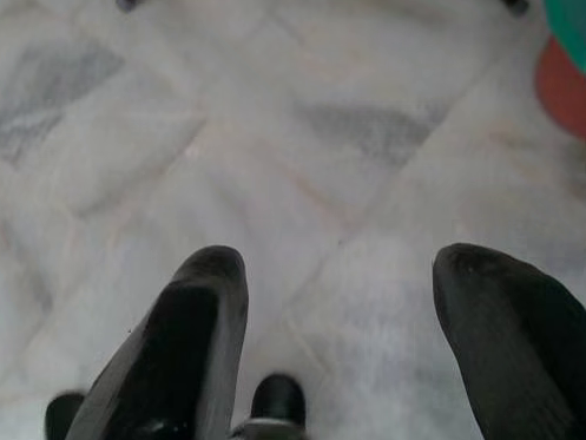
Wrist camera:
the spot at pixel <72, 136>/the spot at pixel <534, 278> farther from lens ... spot at pixel <72, 136>
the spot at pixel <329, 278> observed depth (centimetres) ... 66.2
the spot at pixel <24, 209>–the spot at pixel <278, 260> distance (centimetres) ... 41.0
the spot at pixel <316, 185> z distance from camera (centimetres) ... 69.9
